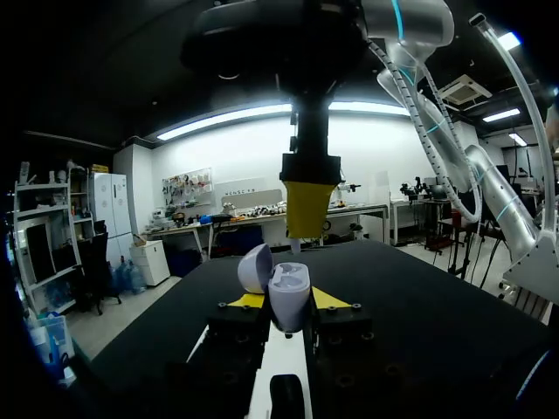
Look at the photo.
Could you work out the distance between the surface at [210, 260] and the case located at [288, 295] in m? Leave out the unit.
0.67
What's the depth to the case located at [288, 295] in m? Leave out the unit.
0.10
What's the range from the camera to the surface at [347, 109] in m? Leave out the unit.
2.69
How far from the camera would you say the surface at [210, 260] is in m? Leave out the unit.
0.66
Which sits further from the lens, the surface at [412, 284] or the surface at [196, 175]?
surface at [196, 175]
